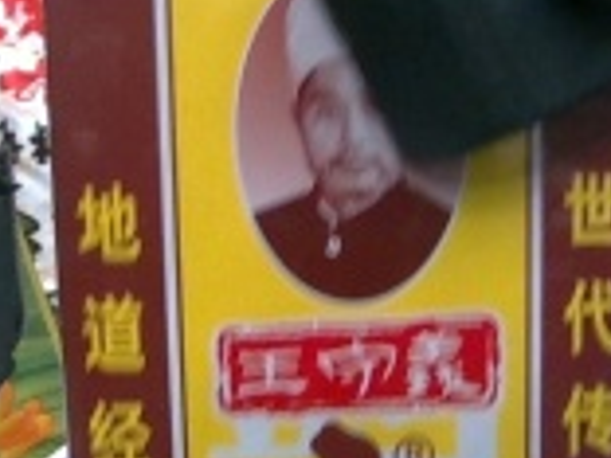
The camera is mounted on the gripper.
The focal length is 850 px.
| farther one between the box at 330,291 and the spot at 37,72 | spot at 37,72 |
